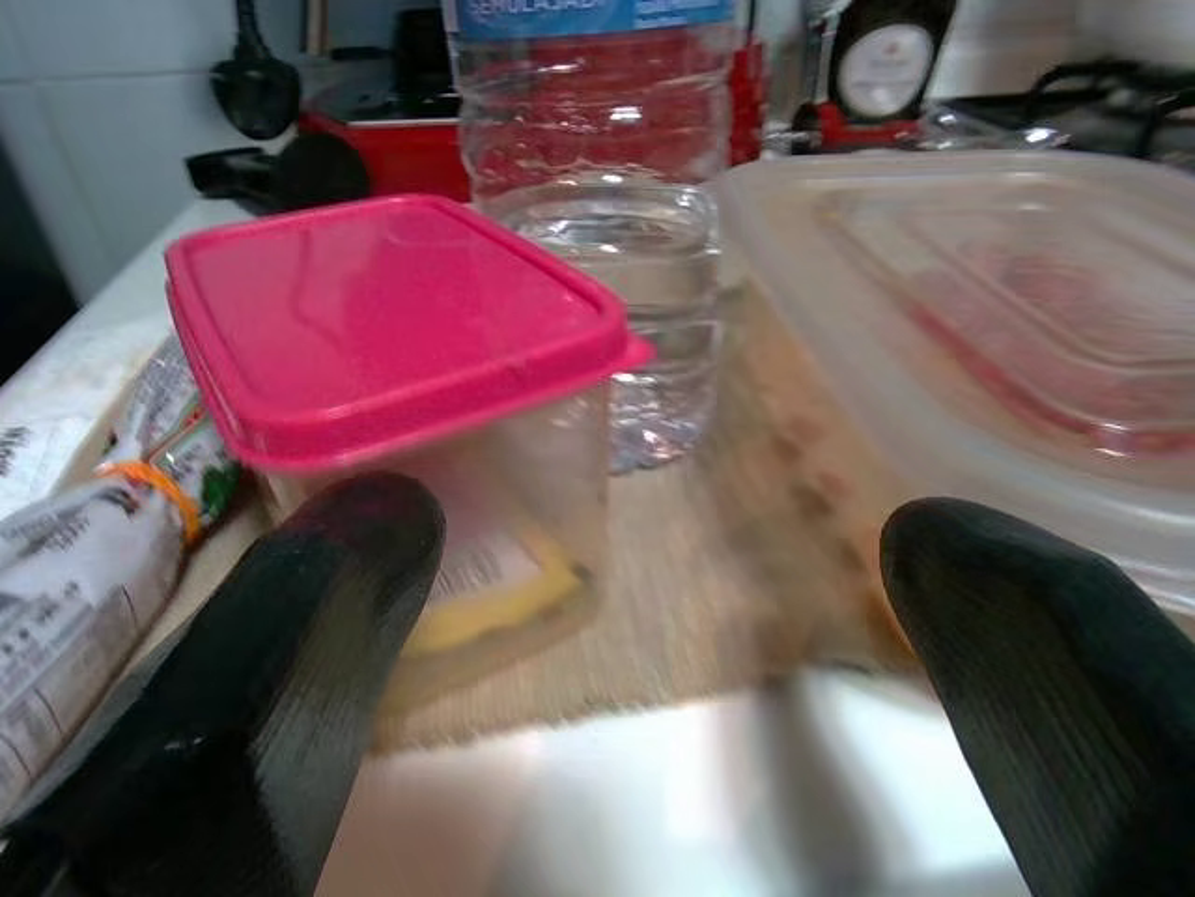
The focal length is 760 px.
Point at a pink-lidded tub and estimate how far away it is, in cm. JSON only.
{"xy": [393, 335], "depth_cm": 12.1}
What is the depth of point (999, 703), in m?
0.076
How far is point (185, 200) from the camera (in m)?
0.556
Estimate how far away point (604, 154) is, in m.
0.166
